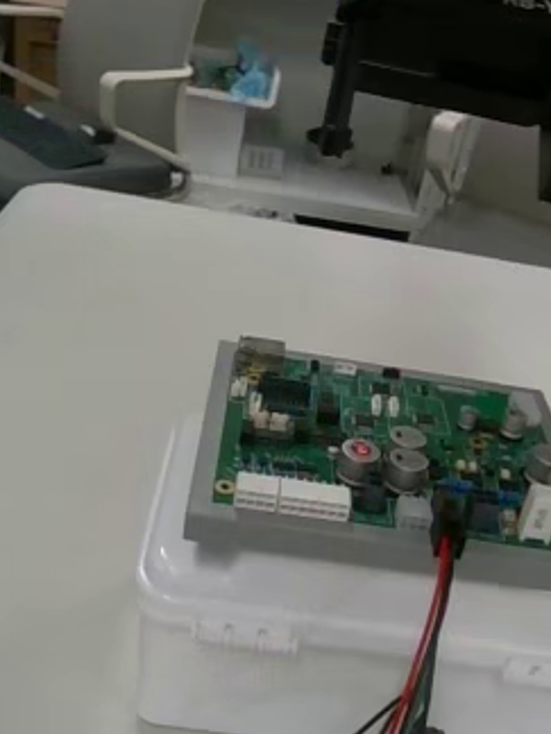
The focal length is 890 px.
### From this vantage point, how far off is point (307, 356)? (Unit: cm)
50.9 cm.

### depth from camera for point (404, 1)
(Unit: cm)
40.0 cm.

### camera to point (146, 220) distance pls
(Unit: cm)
104.1 cm.

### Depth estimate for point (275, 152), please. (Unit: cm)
273.5 cm.

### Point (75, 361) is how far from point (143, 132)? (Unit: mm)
1216 mm.

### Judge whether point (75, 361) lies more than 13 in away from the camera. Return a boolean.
True

